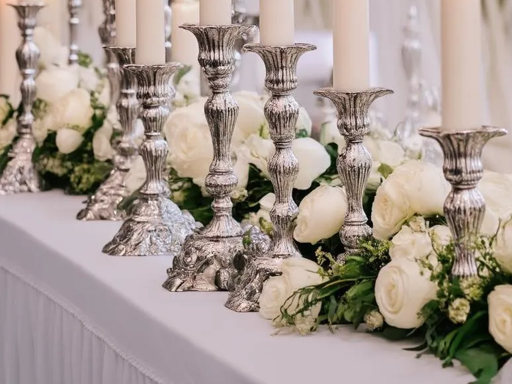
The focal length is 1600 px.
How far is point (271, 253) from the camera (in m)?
1.457
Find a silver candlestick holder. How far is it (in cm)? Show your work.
Pixel: (278, 173)
Edges: (258, 309), (290, 45)
Span in the image = √((290 - 258)² + (309 - 45)²) = 266 px
Actual span ≈ 24.1 cm
Depth = focal length · actual span / span in the image = 1600 · 24.1 / 266 = 145.0 cm
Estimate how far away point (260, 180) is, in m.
1.726
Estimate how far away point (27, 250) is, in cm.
180.3
